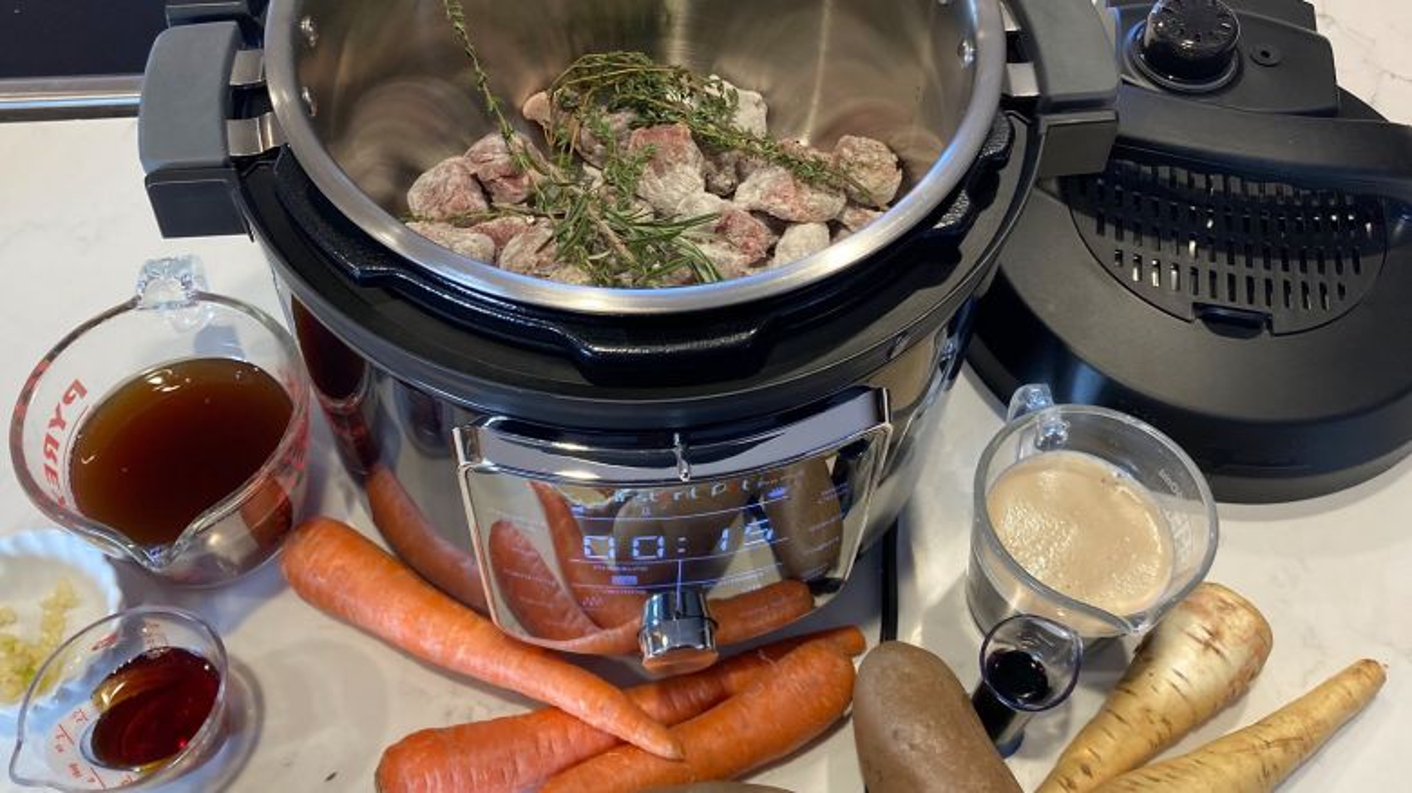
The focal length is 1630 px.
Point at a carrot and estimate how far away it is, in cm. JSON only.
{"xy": [448, 630], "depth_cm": 63.5}
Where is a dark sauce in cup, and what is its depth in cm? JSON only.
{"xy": [176, 444], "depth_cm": 64.6}
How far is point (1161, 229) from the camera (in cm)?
67.3
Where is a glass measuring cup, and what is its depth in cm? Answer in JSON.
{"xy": [133, 355], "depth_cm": 67.2}
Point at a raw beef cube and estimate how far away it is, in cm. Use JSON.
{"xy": [788, 196], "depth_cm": 60.5}
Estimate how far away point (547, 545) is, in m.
0.558
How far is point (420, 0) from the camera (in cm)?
61.5
